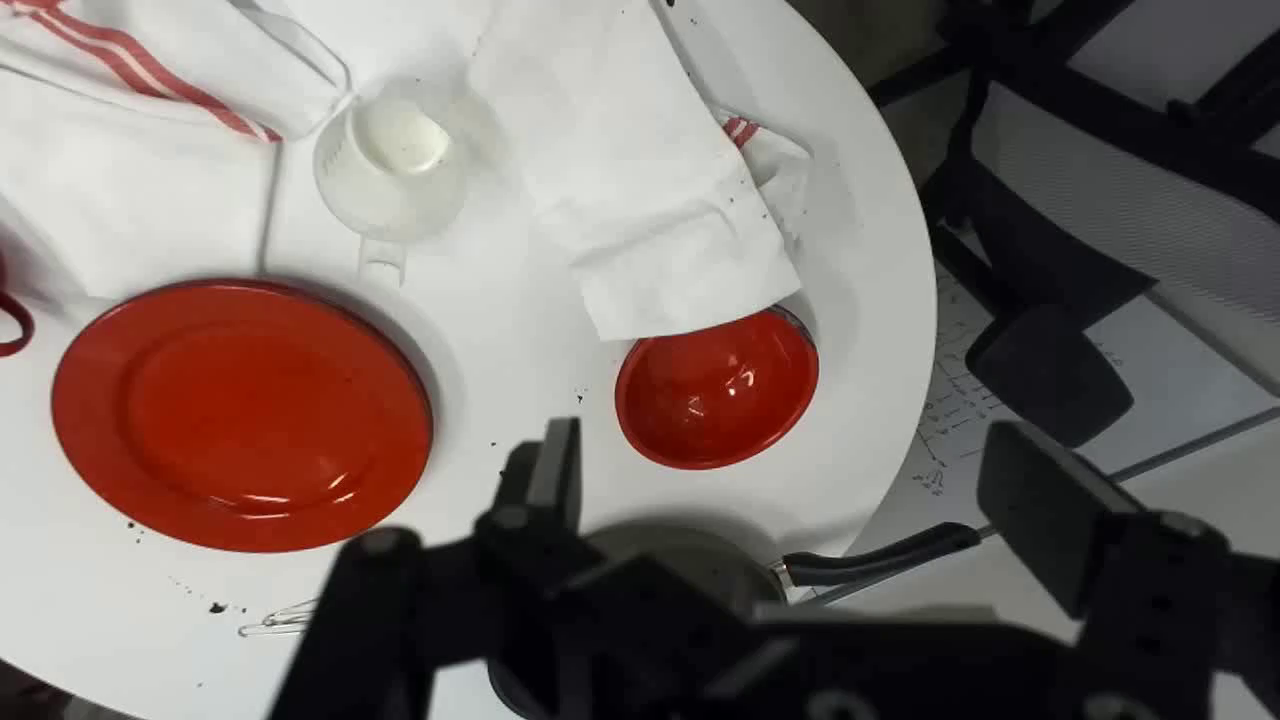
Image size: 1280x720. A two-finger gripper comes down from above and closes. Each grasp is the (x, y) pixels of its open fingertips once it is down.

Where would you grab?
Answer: [[305, 476], [352, 538]]

